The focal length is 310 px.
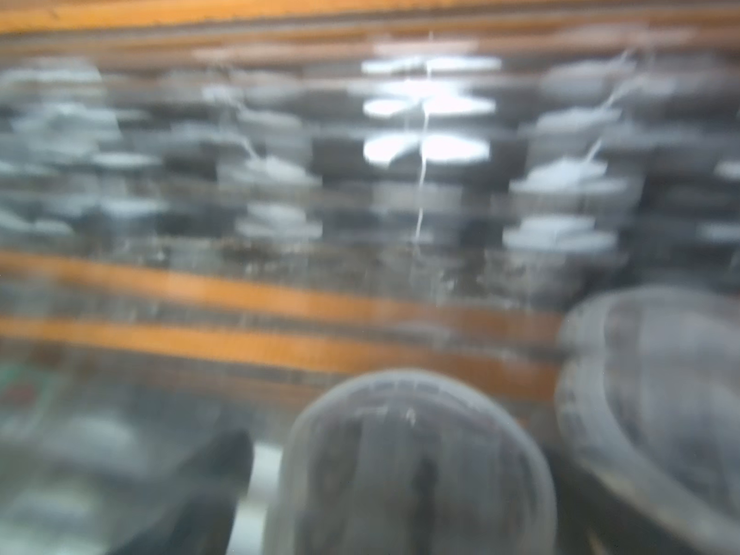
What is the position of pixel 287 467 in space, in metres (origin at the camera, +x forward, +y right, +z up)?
(0.087, -0.023, -0.050)

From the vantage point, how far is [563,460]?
3.26 inches

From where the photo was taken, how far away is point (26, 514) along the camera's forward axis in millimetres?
148

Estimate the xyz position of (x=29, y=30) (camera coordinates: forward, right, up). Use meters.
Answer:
(0.309, -0.321, 0.217)

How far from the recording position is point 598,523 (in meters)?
0.06

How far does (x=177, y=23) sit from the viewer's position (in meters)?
0.29

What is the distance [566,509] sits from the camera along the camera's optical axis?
2.79 inches

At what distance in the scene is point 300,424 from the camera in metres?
0.10

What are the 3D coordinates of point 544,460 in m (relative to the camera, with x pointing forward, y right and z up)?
(0.082, 0.048, -0.047)

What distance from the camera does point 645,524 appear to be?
61 mm

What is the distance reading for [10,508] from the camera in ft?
0.49

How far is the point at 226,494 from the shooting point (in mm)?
85
